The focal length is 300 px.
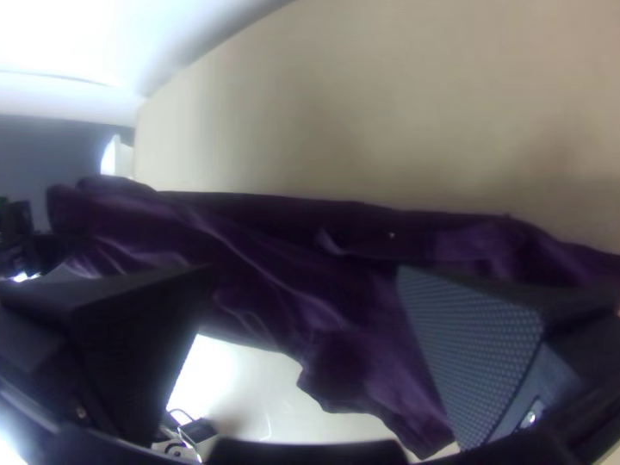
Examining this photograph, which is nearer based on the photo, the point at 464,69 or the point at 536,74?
the point at 536,74

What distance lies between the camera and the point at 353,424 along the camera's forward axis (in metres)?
0.258

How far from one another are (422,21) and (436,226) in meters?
0.167

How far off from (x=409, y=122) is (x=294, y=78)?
0.134 meters

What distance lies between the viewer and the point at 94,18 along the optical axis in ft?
1.275

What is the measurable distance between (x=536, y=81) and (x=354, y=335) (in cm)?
22.2

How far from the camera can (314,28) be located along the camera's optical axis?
24.8 centimetres

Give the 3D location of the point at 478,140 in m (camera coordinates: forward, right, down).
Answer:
(0.174, 0.117, -0.061)

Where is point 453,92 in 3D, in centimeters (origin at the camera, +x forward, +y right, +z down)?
(18.0, 10.6, -9.9)

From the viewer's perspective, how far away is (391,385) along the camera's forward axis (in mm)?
204

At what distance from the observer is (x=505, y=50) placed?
0.486 feet

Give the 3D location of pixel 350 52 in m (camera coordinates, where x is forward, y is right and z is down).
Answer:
(0.228, 0.036, -0.160)

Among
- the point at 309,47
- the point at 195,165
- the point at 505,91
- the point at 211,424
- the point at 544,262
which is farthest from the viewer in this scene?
the point at 211,424

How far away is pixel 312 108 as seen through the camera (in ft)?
0.852

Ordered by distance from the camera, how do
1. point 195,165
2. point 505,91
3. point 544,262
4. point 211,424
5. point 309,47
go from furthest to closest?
point 211,424, point 195,165, point 309,47, point 505,91, point 544,262

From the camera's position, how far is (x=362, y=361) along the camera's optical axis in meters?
0.207

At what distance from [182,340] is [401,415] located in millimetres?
211

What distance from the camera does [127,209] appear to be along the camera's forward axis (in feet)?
0.827

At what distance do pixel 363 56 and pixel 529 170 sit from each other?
0.541 ft

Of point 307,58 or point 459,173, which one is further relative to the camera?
point 307,58

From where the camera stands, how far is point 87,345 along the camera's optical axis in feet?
0.146

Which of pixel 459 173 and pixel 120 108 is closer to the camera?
pixel 459 173

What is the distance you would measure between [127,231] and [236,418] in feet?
1.099
